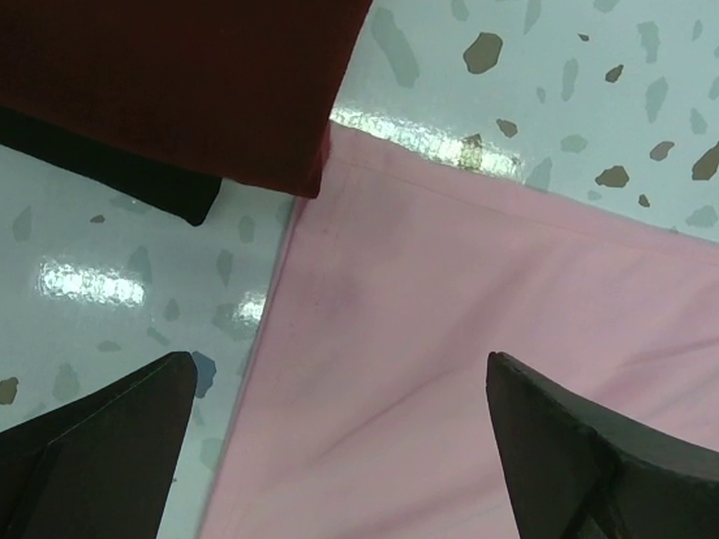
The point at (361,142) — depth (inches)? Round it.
8 in
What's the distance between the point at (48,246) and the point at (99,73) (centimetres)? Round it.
8 cm
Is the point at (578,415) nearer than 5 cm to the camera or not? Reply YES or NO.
NO
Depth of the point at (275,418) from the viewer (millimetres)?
233 mm
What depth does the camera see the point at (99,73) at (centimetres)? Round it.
14 cm
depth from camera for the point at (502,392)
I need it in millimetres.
130 mm
